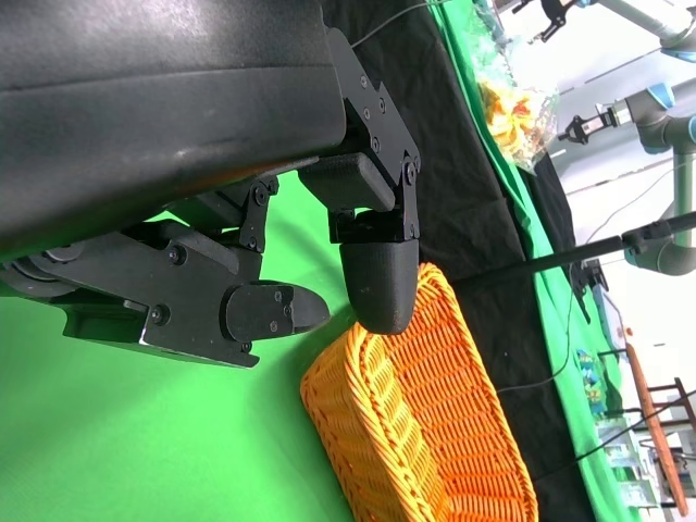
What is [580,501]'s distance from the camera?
2.734 ft

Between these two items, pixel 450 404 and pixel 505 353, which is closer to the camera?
pixel 450 404

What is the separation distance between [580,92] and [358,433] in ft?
4.878

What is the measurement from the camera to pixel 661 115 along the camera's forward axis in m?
1.076

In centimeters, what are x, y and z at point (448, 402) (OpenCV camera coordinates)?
(9.4, 14.2, 42.8)

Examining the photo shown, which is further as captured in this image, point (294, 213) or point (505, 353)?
point (505, 353)

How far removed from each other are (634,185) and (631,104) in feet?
1.828

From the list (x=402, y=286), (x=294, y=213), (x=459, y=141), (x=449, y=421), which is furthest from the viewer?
(x=459, y=141)

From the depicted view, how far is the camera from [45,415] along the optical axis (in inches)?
7.72

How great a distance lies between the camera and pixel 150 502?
22.1cm

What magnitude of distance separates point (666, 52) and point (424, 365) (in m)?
1.293

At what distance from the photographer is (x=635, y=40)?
1.326 m

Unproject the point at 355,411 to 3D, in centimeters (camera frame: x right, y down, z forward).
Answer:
(0.0, 9.5, 27.0)

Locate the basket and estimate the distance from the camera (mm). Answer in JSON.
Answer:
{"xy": [423, 434], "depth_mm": 437}

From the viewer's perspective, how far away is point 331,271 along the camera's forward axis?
41.1 cm

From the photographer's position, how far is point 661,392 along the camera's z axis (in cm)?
104.7

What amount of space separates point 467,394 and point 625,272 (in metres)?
1.607

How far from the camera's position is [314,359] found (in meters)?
0.361
